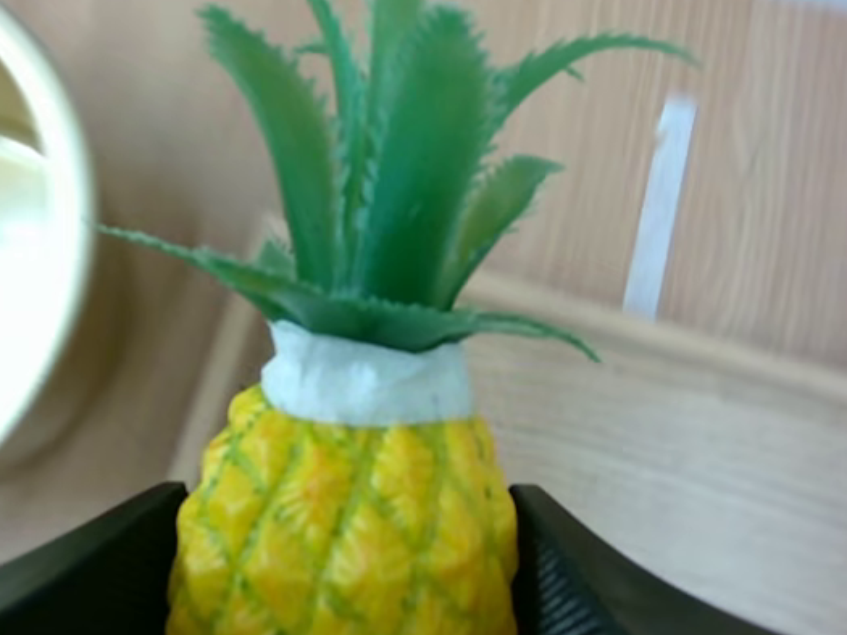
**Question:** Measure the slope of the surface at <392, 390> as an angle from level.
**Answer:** 17 deg

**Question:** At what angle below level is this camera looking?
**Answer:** 76 deg

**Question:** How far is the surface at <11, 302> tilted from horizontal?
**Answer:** 1 deg

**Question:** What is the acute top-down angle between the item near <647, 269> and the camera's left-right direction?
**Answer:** 75 deg

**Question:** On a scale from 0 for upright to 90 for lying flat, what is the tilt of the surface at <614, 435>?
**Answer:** 89 deg

